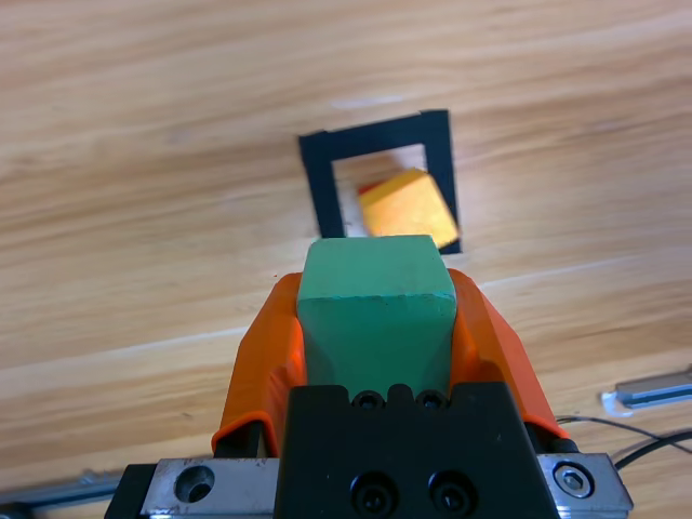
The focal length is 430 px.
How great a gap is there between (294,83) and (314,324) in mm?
211

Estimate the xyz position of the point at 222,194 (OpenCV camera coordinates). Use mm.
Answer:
(-85, -48, 294)

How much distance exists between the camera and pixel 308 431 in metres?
0.071

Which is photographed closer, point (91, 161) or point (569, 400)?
point (91, 161)

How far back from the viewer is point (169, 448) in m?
0.360

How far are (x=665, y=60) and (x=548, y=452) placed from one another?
31.2 centimetres

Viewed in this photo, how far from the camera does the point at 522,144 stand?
0.291 metres

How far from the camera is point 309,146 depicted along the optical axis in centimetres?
28.6

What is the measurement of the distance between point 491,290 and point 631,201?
0.389 feet

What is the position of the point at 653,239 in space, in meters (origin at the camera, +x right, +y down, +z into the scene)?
(0.232, -0.018, 0.317)

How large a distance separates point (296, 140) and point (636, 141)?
0.235 metres

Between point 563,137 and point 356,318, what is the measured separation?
0.255 metres

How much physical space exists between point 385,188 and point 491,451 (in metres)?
0.185

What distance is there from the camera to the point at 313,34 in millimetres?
264

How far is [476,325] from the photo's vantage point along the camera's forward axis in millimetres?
104

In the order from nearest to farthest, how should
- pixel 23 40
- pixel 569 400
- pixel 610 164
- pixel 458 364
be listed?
pixel 458 364
pixel 23 40
pixel 610 164
pixel 569 400

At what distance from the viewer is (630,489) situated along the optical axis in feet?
1.295

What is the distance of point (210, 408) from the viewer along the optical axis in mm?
349

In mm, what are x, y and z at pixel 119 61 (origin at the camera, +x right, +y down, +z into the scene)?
(-142, -127, 265)

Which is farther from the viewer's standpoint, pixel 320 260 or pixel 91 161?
pixel 91 161

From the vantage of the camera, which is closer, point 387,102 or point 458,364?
point 458,364

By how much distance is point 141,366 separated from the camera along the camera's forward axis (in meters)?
0.334

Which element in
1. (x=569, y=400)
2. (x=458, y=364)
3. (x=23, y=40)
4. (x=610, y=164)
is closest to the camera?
(x=458, y=364)
